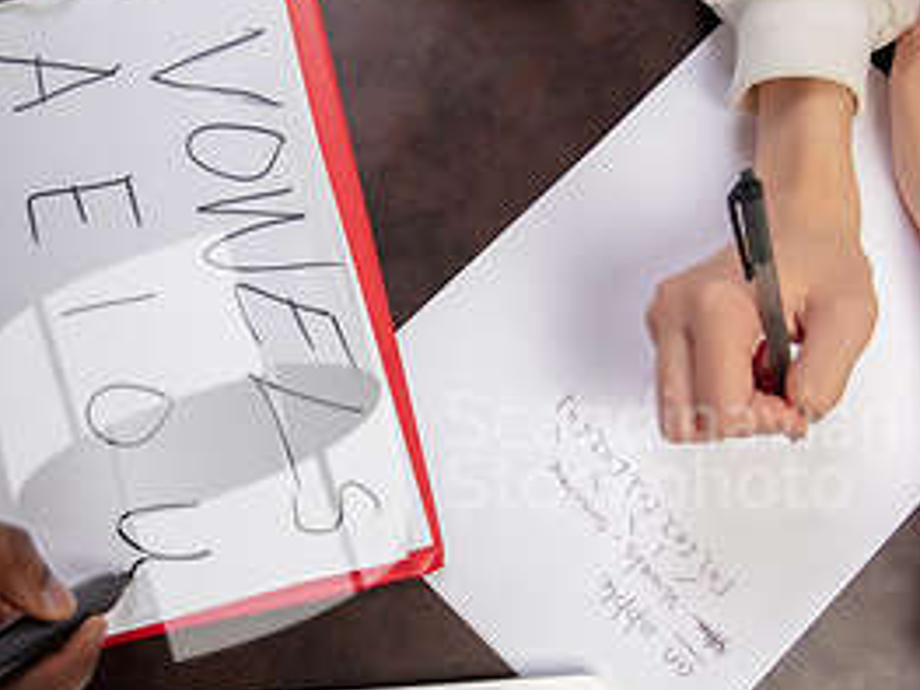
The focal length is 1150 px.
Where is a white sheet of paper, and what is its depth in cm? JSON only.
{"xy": [603, 457], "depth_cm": 53.2}
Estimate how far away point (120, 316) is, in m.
0.529
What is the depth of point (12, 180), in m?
0.538
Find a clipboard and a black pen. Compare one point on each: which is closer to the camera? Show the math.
Clipboard: pixel (120, 250), depth ~ 53.2 cm
Black pen: pixel (760, 271), depth ~ 46.5 cm
Compare the depths: 46.5 < 53.2
Closer to the camera: black pen
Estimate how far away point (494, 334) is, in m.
0.536
